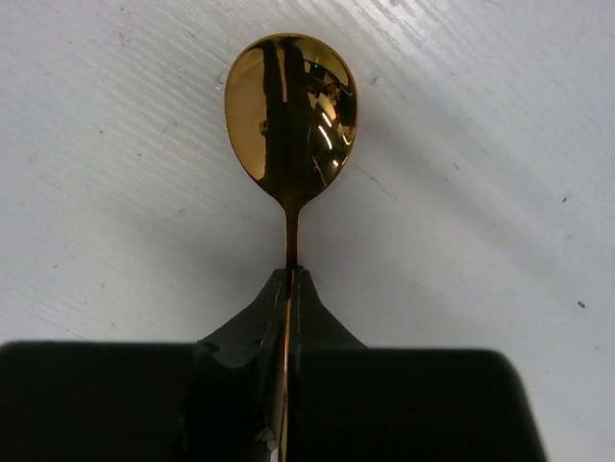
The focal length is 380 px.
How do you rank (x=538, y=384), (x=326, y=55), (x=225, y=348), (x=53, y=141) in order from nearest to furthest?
(x=225, y=348), (x=326, y=55), (x=53, y=141), (x=538, y=384)

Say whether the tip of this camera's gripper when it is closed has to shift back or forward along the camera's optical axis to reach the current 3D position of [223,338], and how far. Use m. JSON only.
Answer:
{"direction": "back", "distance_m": 0.069}

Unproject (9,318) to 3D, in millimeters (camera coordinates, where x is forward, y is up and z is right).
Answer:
(159, -35, -128)

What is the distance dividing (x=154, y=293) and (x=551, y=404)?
0.637ft

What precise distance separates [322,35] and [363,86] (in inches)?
0.76

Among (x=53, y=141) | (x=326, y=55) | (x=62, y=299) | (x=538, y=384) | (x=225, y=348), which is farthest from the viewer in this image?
(x=538, y=384)

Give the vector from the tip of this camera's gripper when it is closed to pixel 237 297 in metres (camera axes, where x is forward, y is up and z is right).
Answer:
(0.004, -0.008, -0.022)

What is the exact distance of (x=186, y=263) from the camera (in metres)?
0.146

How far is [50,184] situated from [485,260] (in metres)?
0.163

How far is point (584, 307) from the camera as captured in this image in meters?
0.156

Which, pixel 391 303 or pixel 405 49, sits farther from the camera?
pixel 391 303

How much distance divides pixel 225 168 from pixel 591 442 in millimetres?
230

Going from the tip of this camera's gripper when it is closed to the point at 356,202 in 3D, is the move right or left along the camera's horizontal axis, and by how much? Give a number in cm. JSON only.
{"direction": "right", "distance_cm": 2.4}

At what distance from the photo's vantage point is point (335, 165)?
11.8 centimetres

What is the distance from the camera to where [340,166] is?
0.391ft

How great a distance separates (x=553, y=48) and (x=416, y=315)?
10.4cm

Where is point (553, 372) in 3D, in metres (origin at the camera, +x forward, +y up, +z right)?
(0.173, -0.063, 0.115)

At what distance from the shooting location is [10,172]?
0.130m

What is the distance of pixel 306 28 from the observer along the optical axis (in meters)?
0.110

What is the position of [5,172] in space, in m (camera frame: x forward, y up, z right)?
(0.130, 0.022, -0.106)

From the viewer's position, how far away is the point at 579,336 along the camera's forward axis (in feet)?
0.535

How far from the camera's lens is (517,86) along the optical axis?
0.117 metres

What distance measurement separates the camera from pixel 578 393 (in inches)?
7.06

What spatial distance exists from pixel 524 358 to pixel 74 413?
0.610 feet

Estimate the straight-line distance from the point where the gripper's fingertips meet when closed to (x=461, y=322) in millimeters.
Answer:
75

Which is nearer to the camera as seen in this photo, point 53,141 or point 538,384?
point 53,141

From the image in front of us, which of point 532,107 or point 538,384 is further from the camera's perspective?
point 538,384
